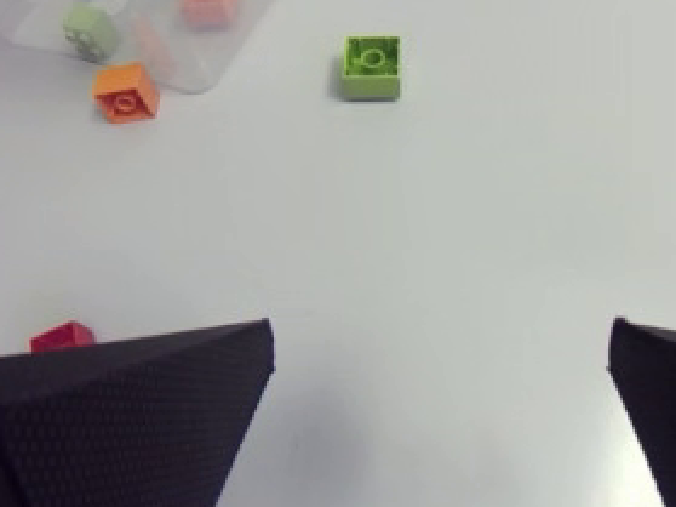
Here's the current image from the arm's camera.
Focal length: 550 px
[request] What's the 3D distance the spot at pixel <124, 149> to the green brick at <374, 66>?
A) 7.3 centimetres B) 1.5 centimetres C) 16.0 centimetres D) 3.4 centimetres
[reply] C
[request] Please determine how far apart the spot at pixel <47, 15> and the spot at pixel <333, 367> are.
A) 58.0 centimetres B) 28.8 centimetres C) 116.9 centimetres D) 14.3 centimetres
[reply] B
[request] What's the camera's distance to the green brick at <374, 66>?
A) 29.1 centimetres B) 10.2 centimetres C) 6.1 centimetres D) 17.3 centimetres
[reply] A
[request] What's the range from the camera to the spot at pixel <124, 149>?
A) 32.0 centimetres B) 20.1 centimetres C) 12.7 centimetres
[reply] A
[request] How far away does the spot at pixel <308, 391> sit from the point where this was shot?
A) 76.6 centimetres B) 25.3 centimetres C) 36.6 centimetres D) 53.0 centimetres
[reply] B
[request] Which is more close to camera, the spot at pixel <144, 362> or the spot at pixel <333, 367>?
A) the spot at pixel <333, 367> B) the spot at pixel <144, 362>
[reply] B
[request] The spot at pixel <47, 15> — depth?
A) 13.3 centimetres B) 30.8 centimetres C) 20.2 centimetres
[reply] B
